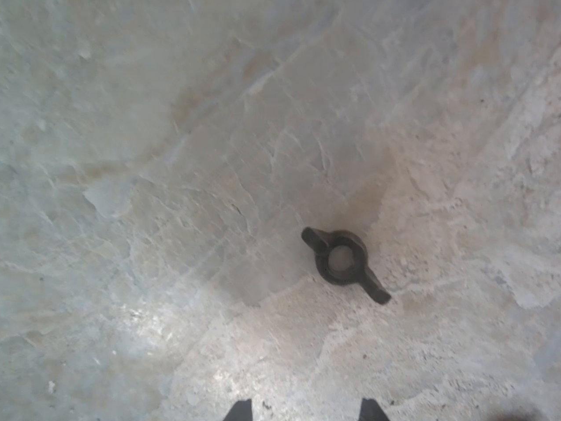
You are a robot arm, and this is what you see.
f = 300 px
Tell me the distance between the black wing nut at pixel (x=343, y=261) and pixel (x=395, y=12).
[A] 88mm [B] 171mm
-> A
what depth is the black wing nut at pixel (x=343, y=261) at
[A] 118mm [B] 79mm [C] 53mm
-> A
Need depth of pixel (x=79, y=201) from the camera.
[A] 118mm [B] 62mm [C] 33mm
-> A
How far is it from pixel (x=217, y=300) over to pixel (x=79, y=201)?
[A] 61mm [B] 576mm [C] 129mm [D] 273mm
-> A
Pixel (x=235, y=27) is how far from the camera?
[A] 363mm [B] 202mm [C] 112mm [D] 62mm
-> C
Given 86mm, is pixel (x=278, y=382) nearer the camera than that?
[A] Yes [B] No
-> B
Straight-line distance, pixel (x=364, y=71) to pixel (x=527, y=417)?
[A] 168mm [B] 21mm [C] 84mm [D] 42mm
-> A
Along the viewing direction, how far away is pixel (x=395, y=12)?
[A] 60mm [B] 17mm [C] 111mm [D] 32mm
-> C
